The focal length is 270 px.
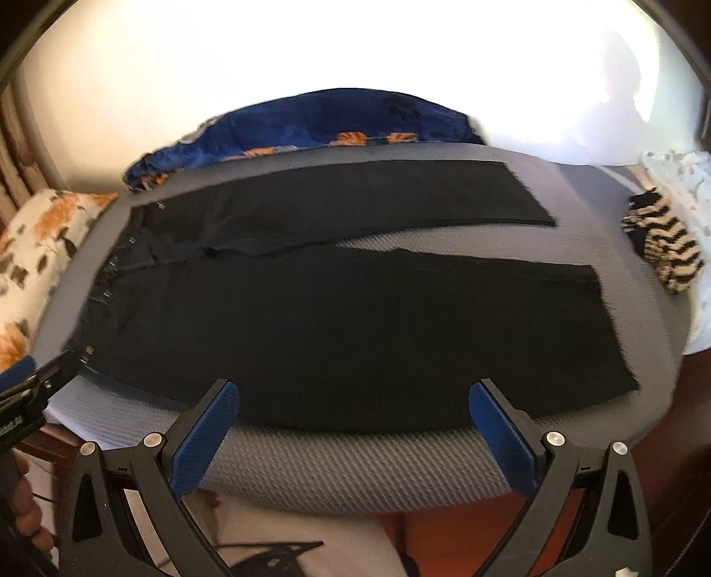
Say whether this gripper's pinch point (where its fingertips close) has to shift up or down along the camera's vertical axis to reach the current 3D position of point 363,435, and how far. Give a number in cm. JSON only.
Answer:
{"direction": "down", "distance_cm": 7.4}

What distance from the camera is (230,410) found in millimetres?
100

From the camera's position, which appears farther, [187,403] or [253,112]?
[253,112]

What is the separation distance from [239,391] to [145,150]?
2.437 ft

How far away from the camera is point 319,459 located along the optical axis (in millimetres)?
190

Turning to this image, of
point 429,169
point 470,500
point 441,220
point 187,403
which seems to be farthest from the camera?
point 429,169

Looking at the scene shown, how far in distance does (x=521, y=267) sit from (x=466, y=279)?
0.272ft

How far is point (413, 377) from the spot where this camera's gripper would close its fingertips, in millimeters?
112

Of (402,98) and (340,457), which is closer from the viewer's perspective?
(340,457)

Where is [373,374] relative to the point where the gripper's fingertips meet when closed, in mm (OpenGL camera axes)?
(16, -29, -100)

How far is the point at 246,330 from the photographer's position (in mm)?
261

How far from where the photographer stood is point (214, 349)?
25.0 centimetres

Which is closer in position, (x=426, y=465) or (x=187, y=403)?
(x=426, y=465)

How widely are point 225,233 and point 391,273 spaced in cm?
23.3

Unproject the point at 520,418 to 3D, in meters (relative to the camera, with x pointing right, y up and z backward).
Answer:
(0.056, -0.041, -0.074)

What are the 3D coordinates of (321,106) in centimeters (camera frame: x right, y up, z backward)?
(-6.0, 36.7, -42.9)

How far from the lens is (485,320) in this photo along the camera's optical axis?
0.818ft

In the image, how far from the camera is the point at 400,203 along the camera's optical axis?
1.197ft

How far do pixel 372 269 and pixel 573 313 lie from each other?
0.810 ft

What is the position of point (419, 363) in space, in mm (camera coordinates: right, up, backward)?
(58, -57, -231)

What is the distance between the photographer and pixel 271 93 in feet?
1.47

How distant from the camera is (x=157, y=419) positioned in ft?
0.68

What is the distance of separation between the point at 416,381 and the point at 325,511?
0.13 metres

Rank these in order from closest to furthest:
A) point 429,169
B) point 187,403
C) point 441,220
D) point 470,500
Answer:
1. point 470,500
2. point 187,403
3. point 441,220
4. point 429,169

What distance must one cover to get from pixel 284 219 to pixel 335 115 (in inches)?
10.31

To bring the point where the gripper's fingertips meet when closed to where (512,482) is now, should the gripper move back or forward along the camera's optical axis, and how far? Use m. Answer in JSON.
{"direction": "back", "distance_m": 0.067}

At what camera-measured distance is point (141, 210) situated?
1.342 feet
